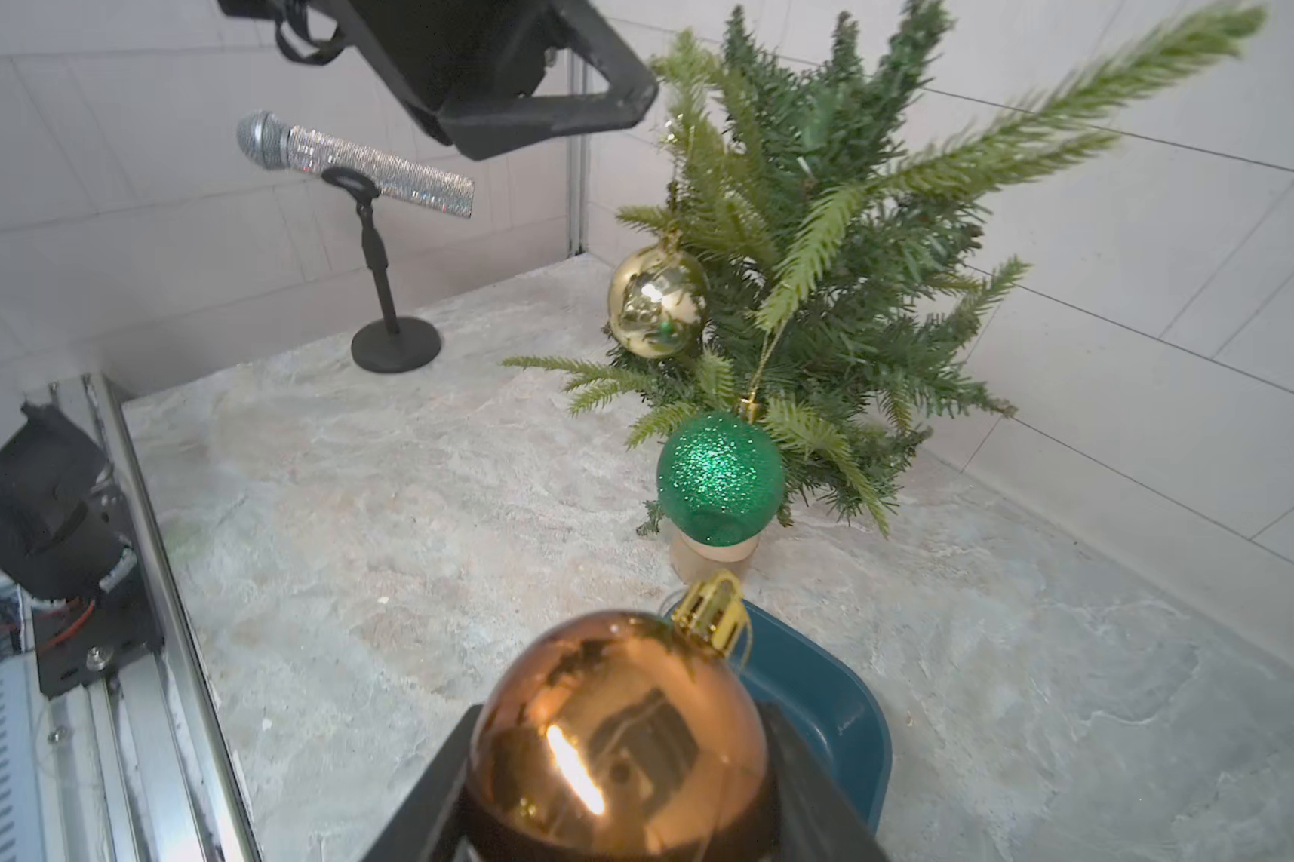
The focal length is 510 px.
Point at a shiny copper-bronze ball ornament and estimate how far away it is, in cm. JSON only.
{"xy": [619, 746], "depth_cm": 7.0}
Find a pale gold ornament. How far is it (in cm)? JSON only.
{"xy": [660, 285], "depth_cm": 26.4}
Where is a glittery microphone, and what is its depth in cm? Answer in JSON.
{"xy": [282, 147], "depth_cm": 51.8}
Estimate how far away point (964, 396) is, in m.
0.257
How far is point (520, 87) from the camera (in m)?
0.181
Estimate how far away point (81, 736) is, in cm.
35.8
